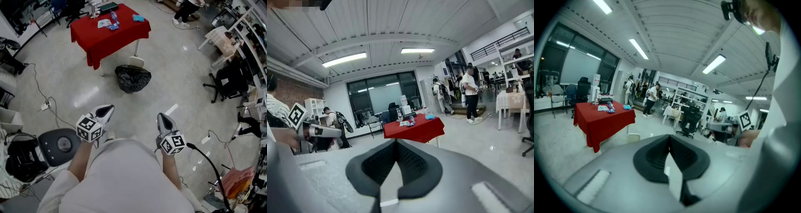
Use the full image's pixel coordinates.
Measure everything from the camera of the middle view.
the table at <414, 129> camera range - 105 centimeters
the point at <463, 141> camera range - 147 centimeters
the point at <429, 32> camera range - 179 centimeters
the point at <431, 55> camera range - 342 centimeters
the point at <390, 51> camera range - 245 centimeters
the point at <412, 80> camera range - 433 centimeters
